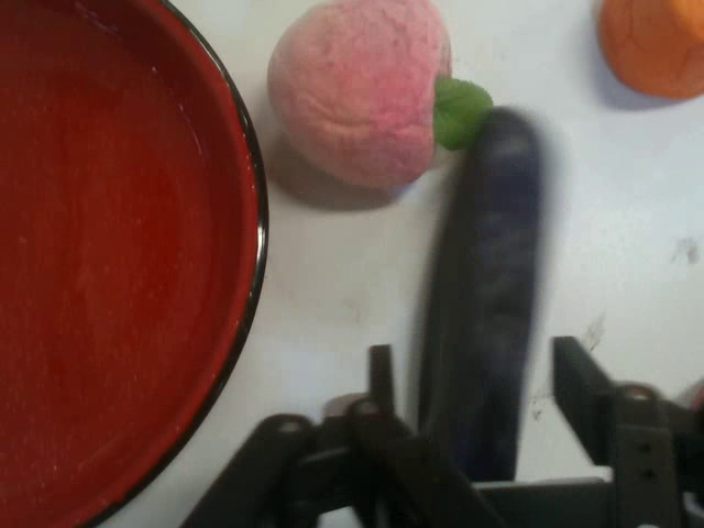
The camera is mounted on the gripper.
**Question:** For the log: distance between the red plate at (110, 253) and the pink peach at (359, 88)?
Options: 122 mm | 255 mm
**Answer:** 122 mm

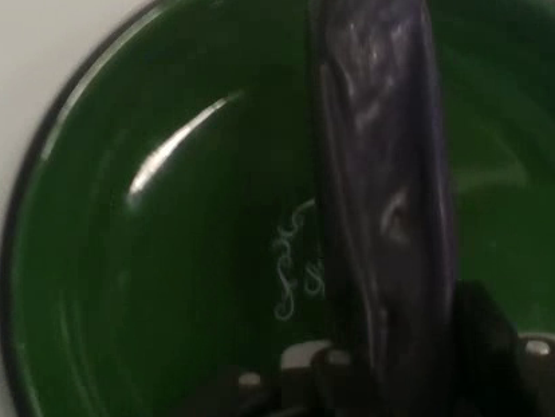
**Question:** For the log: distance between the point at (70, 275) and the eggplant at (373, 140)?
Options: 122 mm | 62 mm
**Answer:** 122 mm

